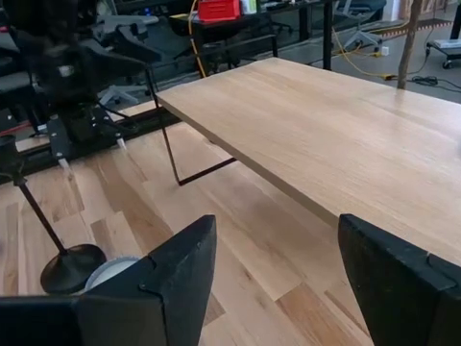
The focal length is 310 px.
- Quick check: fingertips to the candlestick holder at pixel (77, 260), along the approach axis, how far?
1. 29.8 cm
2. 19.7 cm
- 2.
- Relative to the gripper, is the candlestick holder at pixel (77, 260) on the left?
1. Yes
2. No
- 1.
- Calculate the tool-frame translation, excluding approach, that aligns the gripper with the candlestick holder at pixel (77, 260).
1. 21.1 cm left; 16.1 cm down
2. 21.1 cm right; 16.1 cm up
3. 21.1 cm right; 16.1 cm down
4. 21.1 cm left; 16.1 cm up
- 1.
